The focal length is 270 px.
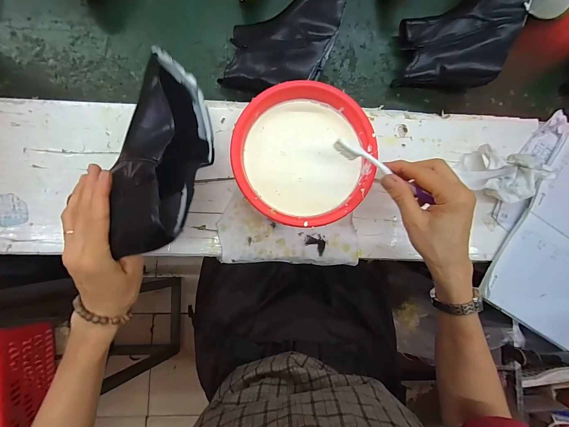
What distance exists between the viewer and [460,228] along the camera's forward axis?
0.28 metres

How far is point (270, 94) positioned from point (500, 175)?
1.226ft

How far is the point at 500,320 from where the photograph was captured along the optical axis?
46.6 cm

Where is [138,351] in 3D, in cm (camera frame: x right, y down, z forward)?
(-58.7, 55.6, 109.3)

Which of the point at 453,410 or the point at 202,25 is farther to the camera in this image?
the point at 202,25

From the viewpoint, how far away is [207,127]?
0.38 m

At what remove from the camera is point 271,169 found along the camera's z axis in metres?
0.39

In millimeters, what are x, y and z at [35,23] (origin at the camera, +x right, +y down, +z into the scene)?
(-426, -325, 468)

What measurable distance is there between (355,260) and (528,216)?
0.28m

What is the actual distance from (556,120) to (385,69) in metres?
0.29

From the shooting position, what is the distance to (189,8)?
500mm

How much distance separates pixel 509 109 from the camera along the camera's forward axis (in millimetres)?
500

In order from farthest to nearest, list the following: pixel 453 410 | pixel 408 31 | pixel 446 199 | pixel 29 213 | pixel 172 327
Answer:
pixel 172 327 → pixel 408 31 → pixel 29 213 → pixel 453 410 → pixel 446 199

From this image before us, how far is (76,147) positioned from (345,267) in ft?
1.56

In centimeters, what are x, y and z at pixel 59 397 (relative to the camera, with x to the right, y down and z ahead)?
(-24.0, 19.7, 28.9)

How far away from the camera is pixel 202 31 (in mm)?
489

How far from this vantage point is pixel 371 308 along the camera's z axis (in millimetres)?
474

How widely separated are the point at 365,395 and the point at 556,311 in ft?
1.43

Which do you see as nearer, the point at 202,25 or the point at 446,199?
the point at 446,199

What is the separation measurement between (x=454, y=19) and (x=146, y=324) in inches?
51.30

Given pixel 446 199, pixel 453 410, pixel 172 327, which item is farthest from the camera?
pixel 172 327

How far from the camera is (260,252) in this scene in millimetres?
423

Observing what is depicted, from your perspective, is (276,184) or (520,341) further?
(520,341)
